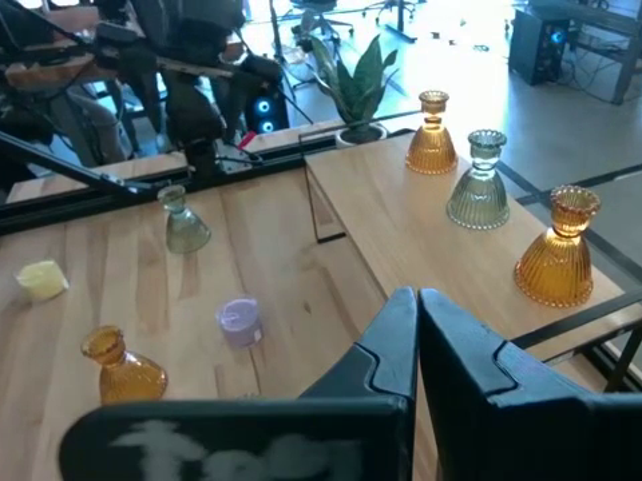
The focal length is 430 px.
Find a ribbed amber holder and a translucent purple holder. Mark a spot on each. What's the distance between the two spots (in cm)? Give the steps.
Ribbed amber holder: at (553, 266), depth ≈ 36.5 cm
Translucent purple holder: at (238, 318), depth ≈ 51.6 cm
Gap across the image ≈ 32.3 cm
Depth gap = 51.6 - 36.5 = 15.1 cm
Distance = √(gap across the image² + depth gap²) = √(32.3² + 15.1²) = 35.7 cm
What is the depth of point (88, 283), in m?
0.609
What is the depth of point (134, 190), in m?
0.738
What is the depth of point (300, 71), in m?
3.359
